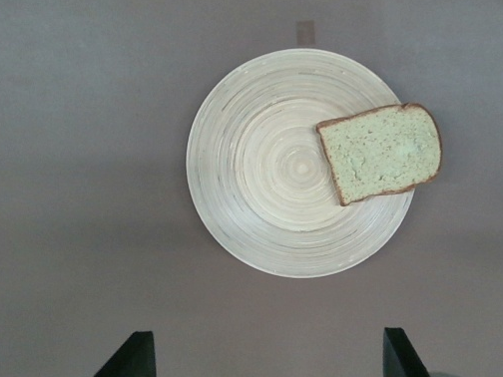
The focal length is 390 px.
Going by the photo, to move the bread slice at (382, 151) to where the plate at (257, 169) is, would you go right or left?
left
Is the bread slice at (382, 151) narrow enough to fit between gripper fingers that open to 0.06 m?
No
